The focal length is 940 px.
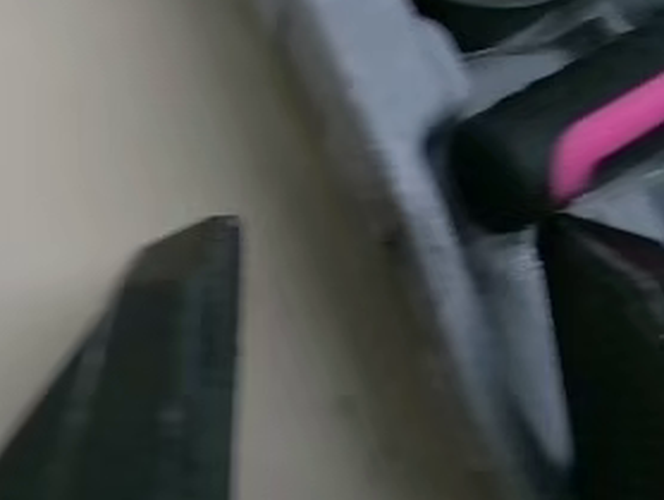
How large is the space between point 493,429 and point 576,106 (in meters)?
0.034

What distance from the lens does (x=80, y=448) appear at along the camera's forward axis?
0.063 m

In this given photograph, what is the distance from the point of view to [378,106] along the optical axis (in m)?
0.094

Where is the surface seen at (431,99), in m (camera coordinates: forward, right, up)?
(0.097, 0.010, 0.016)

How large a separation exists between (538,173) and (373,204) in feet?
0.056

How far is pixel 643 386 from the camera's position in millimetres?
69

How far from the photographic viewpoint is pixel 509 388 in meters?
0.089

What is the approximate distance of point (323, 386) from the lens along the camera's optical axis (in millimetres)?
102

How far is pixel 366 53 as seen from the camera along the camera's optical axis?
0.096 m

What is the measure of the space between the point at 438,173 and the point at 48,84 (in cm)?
4.7

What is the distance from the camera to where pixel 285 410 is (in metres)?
0.101

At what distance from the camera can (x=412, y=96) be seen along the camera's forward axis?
96 mm

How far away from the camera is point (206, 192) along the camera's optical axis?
0.105m

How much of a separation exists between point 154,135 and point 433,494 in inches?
1.98

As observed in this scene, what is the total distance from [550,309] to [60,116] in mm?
59

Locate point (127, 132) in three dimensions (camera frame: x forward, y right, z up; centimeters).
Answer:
(10.7, -2.3, 1.3)

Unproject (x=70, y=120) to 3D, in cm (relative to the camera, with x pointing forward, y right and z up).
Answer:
(10.7, -3.0, 1.5)

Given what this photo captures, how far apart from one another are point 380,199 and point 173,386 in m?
0.035
